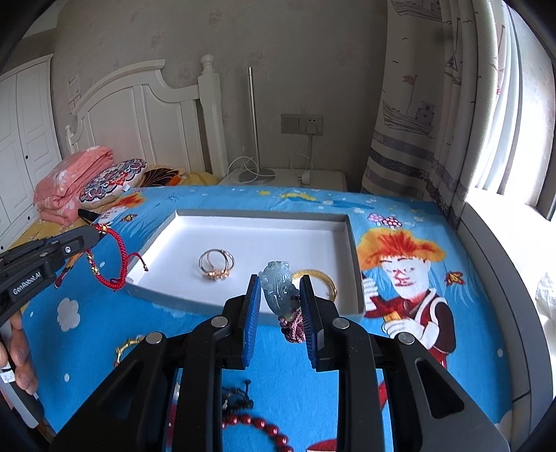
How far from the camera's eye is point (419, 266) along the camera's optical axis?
0.833 ft

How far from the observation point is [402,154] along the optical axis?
49.2 centimetres

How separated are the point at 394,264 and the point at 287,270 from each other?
0.206 metres

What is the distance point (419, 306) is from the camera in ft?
0.673

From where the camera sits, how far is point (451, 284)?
8.63 inches

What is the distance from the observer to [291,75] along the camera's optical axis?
0.693 meters

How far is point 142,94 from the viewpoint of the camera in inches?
30.04

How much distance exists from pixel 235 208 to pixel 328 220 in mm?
175

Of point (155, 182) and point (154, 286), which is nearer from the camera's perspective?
point (154, 286)

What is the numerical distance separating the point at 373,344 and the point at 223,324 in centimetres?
5.5

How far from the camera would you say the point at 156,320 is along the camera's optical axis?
0.680 feet

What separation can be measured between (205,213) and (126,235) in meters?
0.184

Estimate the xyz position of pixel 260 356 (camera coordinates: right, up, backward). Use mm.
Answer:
(-18, -121, -180)

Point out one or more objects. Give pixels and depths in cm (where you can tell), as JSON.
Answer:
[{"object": "pale jade pendant", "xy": [278, 285], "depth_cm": 12.1}, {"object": "red bead bracelet", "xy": [264, 428]}]

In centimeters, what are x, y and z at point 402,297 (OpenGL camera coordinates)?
(14.8, -8.1, -21.9)

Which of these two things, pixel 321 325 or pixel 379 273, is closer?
pixel 321 325

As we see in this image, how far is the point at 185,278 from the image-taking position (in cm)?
25.7

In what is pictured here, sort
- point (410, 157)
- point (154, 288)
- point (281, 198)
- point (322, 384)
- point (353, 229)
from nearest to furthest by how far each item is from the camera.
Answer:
point (322, 384), point (154, 288), point (353, 229), point (281, 198), point (410, 157)
